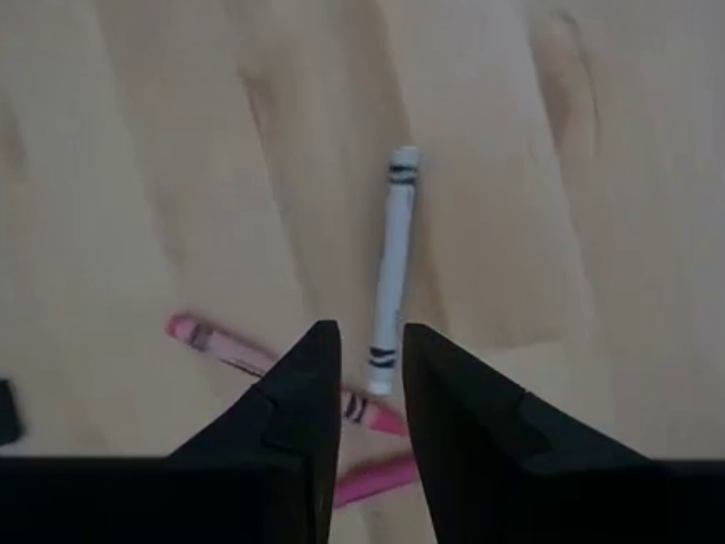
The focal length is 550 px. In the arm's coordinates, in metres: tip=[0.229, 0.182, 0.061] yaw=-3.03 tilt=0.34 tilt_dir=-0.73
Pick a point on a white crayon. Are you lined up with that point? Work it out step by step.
White crayon: at (390, 261)
Where the gripper would land: (406, 280)
Gap right in the image ≈ -0.005 m
Gap up in the image ≈ 0.007 m
Image right, in the arm's axes = (cos(yaw), sin(yaw)) = (cos(-3.03), sin(-3.03)) = (-0.994, -0.111)
Image up, in the arm's axes = (-sin(yaw), cos(yaw)) = (0.111, -0.994)
Move = gap right × image right + gap up × image up = -0.005 × (-0.994, -0.111) + 0.007 × (0.111, -0.994) = (0.006, -0.006) m
New position = tip + move = (0.229, 0.182) + (0.006, -0.006) = (0.235, 0.176) m
Distance to move = √(0.006² + (-0.006)²) = 0.008 m
Lined up (within 0.02 m)? 0.008 < 0.02, so yes
